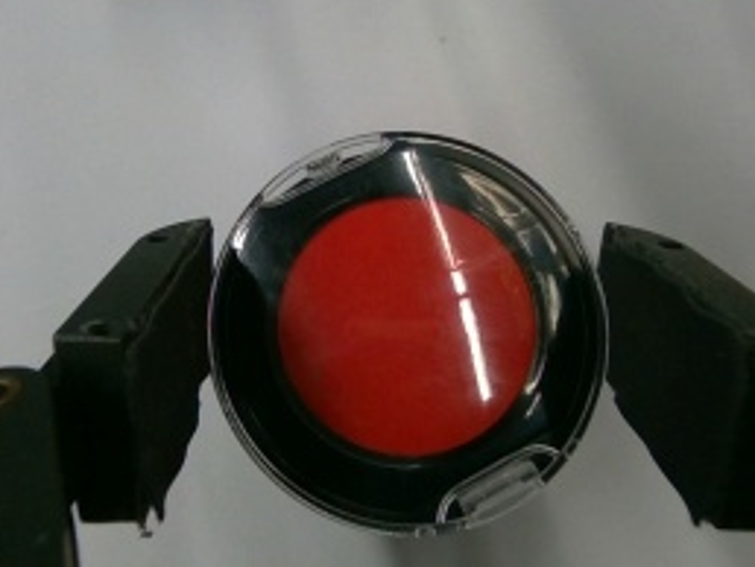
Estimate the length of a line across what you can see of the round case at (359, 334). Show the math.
Physical size: about 5.2 cm
Opposite edges: (212, 334), (604, 334)
Size in the image = 604 - 212 = 392 px
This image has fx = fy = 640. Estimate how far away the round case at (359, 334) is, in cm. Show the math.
Depth = focal length * physical size / size in the image = 640 * 5.2 / 392 = 8.5 cm
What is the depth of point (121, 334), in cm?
6.6
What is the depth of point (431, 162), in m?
0.087
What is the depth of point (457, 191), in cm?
8.6
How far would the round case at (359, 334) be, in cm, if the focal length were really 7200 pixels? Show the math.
Depth = focal length * physical size / size in the image = 7200 * 5.2 / 392 = 95.5 cm
